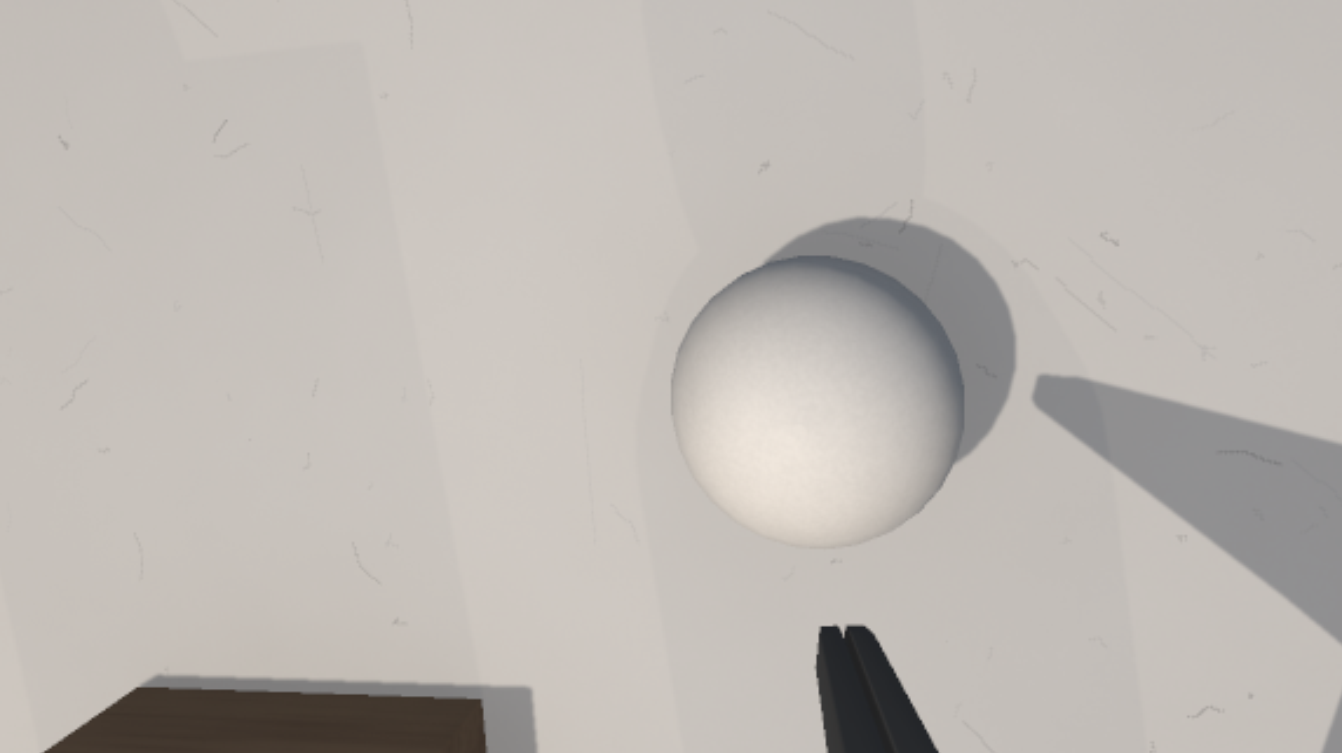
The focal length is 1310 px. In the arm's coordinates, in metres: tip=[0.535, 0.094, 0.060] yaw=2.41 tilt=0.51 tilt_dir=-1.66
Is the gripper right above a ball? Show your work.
Ball: pixel (817, 402)
Going straight down, the gripper lands at: (866, 517)
Error right in the image ~ -0.006 m
Error up in the image ~ 0.017 m
Image right, in the arm's axes = (cos(yaw), sin(yaw)) = (cos(2.41), sin(2.41)) = (-0.744, 0.668)
Image up, in the arm's axes = (-sin(yaw), cos(yaw)) = (-0.668, -0.744)
Move = error right * image right + error up * image up = -0.006 * (-0.744, 0.668) + 0.017 * (-0.668, -0.744) = (-0.007, -0.017) m
New position = tip + move = (0.535, 0.094) + (-0.007, -0.017) = (0.528, 0.077) m
Length of the move = sqrt((-0.007)**2 + (-0.017)**2) = 0.018 m
Lined up (within 0.02 m)? 0.018 < 0.02, so yes
